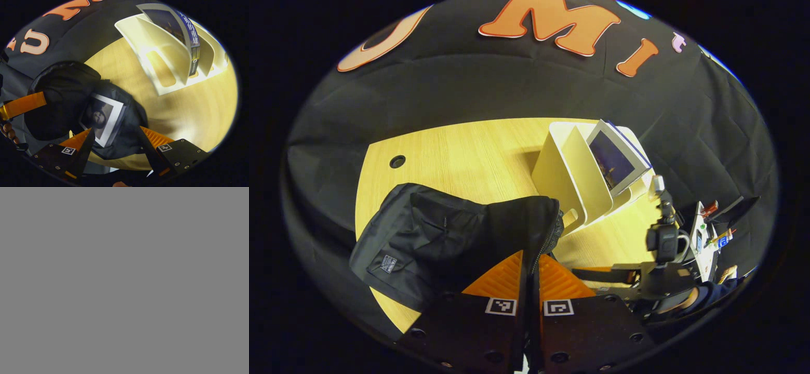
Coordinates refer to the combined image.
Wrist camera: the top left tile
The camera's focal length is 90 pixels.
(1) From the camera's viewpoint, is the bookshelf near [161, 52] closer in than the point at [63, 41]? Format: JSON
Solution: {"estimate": true}
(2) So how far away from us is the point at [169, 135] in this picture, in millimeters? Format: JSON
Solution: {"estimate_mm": 156}
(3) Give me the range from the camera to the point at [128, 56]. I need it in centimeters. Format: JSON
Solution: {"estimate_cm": 35}
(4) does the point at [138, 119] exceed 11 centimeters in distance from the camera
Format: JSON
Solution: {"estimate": true}
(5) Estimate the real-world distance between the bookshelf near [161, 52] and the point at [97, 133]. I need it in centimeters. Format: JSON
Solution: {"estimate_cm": 39}
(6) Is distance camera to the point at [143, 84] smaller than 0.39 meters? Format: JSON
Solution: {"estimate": true}
